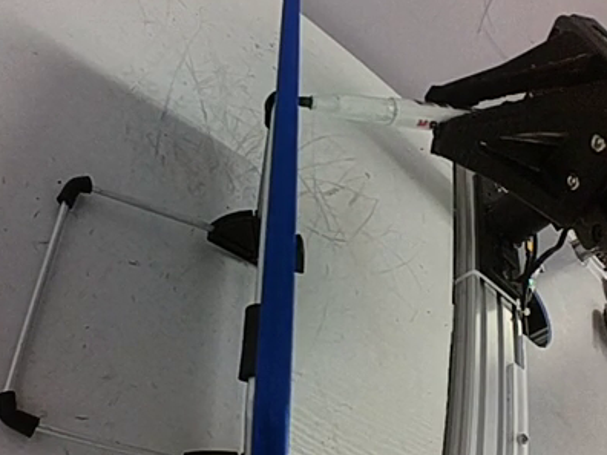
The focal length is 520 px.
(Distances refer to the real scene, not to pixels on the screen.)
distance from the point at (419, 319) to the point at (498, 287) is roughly 14.4 cm
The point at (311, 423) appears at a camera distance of 32.3 cm.
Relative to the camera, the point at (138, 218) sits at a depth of 32.5 cm.
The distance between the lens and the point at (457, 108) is 18.5 cm.
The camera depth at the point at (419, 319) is 45.4 cm.
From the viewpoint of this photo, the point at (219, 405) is 29.1 cm away.
